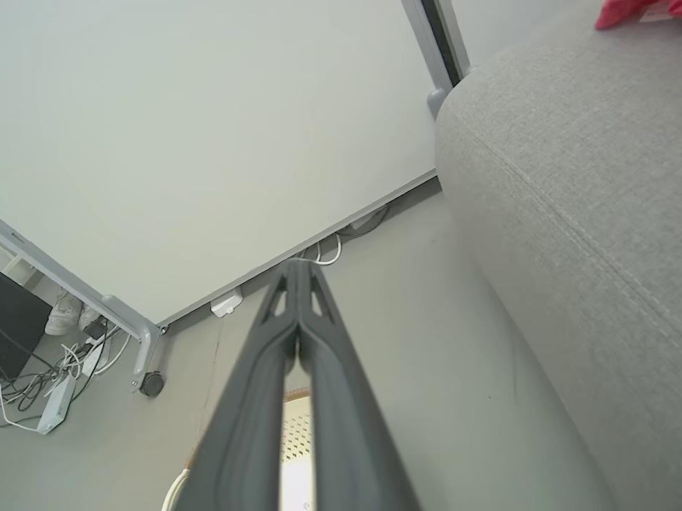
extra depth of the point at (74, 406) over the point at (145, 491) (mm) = 368
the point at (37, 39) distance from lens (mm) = 520
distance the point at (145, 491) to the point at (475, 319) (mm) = 752
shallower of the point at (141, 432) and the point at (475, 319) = point at (475, 319)
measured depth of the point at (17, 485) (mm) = 903
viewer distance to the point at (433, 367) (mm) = 583
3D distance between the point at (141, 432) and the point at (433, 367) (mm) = 734
